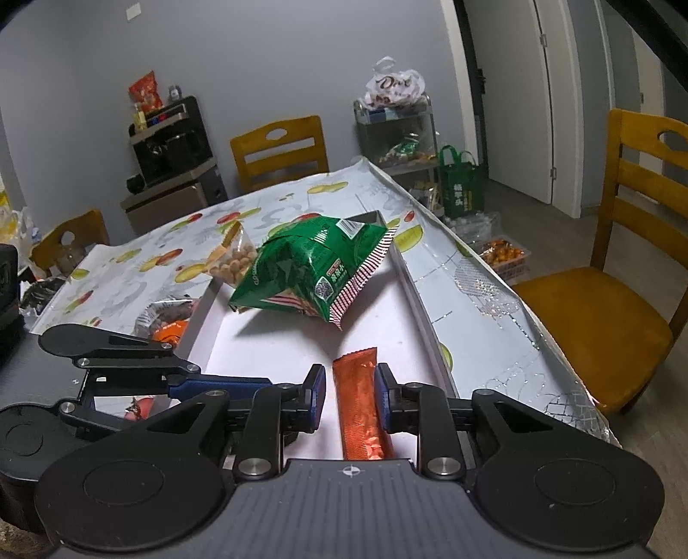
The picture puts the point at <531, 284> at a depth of 29.3 inches.
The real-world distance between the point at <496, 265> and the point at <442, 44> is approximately 46.8 inches.
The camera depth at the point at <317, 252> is 8.8 inches.
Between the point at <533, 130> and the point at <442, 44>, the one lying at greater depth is the point at <533, 130>.
